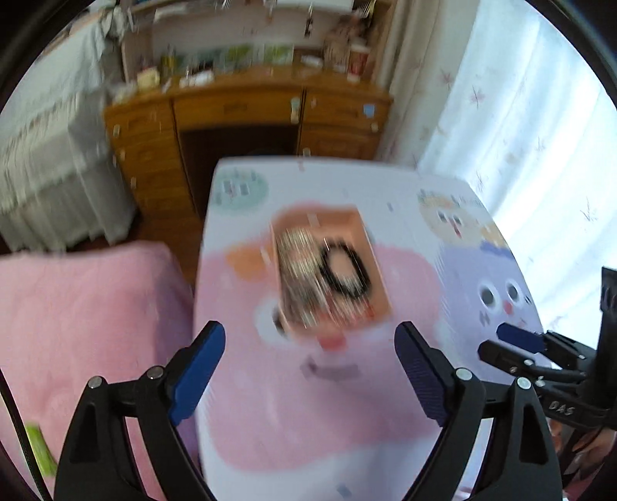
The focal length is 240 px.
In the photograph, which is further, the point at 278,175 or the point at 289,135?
the point at 289,135

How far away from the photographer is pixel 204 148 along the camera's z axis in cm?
102.4

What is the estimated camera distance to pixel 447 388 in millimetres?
63

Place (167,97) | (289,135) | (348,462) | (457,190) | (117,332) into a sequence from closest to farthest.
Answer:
(348,462) < (117,332) < (457,190) < (167,97) < (289,135)

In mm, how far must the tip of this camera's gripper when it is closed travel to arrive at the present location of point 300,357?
161

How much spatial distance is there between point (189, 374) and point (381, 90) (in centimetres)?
109.6

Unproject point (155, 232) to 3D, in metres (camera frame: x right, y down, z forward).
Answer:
(-0.813, -0.156, 1.078)

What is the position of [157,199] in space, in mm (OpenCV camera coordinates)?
(-756, -313, 993)

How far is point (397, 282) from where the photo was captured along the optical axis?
344mm

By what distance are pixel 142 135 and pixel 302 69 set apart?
760mm

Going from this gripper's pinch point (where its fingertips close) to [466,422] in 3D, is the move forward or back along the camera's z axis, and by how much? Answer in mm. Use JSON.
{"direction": "back", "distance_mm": 83}

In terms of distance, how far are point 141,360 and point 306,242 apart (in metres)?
0.406

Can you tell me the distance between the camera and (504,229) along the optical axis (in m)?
0.449

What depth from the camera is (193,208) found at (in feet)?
3.594

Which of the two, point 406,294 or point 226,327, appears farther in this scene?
point 406,294

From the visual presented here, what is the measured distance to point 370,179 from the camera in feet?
1.569

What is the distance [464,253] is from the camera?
1.311ft

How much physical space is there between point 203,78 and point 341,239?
0.825 m

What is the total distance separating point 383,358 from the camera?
10.94 inches

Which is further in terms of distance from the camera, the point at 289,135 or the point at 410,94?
the point at 289,135

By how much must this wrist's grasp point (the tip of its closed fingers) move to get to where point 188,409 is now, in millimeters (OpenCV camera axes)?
(-44, 20, -63)

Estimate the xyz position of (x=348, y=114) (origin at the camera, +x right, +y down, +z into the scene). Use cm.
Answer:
(15.7, -56.6, 77.6)

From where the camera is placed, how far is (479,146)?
0.481m

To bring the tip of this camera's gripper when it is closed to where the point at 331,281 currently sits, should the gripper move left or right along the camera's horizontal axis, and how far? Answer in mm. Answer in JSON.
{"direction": "right", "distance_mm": 31}

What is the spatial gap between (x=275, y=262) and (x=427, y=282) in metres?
0.245

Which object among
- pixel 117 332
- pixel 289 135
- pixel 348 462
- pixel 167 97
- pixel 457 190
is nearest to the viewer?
pixel 348 462

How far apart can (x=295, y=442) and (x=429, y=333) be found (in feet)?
0.773
